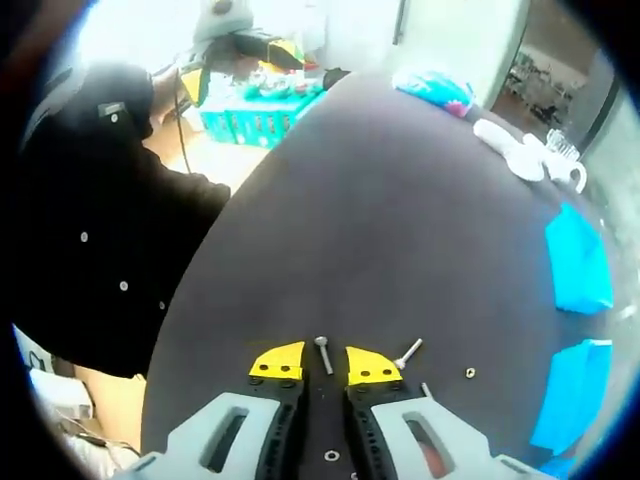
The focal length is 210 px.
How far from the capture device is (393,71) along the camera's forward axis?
1.128 feet

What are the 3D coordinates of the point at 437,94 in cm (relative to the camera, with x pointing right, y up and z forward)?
(17.7, 25.2, 25.1)

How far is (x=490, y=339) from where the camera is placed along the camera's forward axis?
12.2 centimetres

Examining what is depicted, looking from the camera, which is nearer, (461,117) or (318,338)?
(318,338)

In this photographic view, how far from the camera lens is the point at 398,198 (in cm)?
17.5

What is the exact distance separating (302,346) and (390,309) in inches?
2.62

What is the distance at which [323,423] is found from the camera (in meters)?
0.10

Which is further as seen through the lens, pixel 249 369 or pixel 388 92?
pixel 388 92

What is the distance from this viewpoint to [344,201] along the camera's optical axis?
172mm

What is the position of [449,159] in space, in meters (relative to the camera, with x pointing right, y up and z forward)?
(0.138, 0.102, 0.205)

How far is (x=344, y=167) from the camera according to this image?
0.19m

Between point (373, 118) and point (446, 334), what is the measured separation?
0.25 metres

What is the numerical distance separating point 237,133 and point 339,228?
145.7 centimetres

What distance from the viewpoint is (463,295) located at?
0.14m

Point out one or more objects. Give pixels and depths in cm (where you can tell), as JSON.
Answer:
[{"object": "nut", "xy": [469, 373], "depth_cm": 11.1}, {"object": "green crate", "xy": [250, 115], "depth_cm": 105.2}, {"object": "washer", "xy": [331, 456]}, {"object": "small screw", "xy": [324, 352], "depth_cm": 11.8}, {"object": "dark table", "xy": [400, 220], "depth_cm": 16.5}]

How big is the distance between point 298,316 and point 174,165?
179.9 cm

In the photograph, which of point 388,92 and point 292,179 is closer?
point 292,179

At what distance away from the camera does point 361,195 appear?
17.5cm
